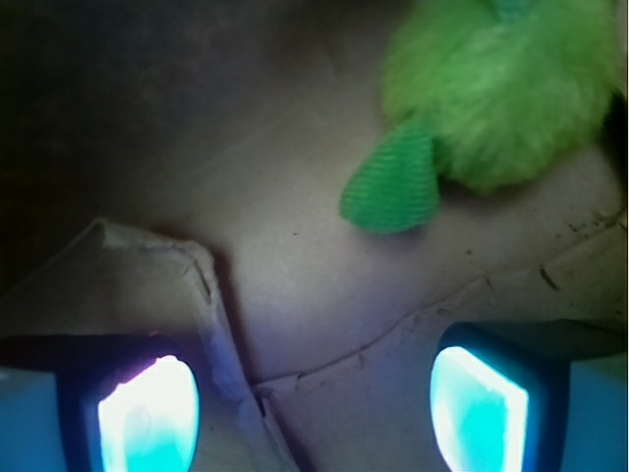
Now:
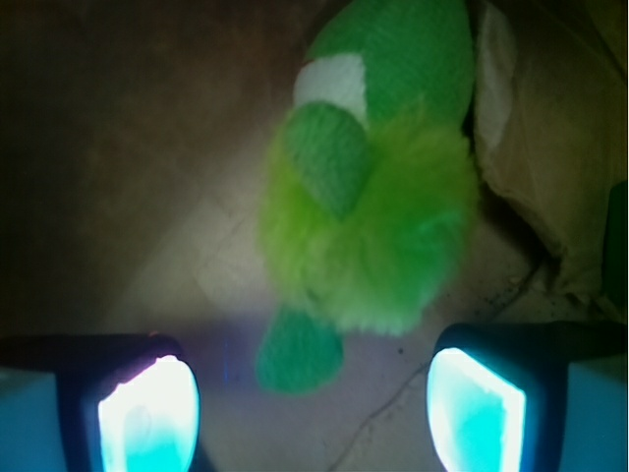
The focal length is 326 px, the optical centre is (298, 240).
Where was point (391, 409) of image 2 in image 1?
[442, 306]
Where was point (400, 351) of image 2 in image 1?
[468, 252]
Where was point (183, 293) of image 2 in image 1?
[264, 138]
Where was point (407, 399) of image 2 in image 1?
[461, 301]
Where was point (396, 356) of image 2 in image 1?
[464, 255]
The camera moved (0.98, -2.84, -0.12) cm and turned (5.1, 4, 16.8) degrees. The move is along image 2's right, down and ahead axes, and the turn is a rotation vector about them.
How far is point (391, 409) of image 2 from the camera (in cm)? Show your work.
In image 1: (442, 306)
Lens distortion: small
With the camera's turn undone = (442, 306) rotated by (-5.1, -4, -16.8) degrees = (435, 293)
Shift in y = 293 − 409 = -116 px
Pixels from centre = 293 − 240 = 53 px
Depth = (focal length × move down − pixels from centre × move ahead) ÷ shift = (326 × (-2.84) − 53 × (-0.12)) ÷ (-116) = (-925.84 − (-6.36)) ÷ (-116) = -919.48 ÷ (-116) = 7.9 cm
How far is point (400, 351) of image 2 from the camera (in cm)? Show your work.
In image 1: (468, 252)
Lens distortion: small
With the camera's turn undone = (468, 252) rotated by (-5.1, -4, -16.8) degrees = (441, 235)
Shift in y = 235 − 351 = -116 px
Pixels from centre = 235 − 240 = -5 px
Depth = (focal length × move down − pixels from centre × move ahead) ÷ shift = (326 × (-2.84) − (-5) × (-0.12)) ÷ (-116) = (-925.84 − 0.6) ÷ (-116) = -926.44 ÷ (-116) = 8.0 cm
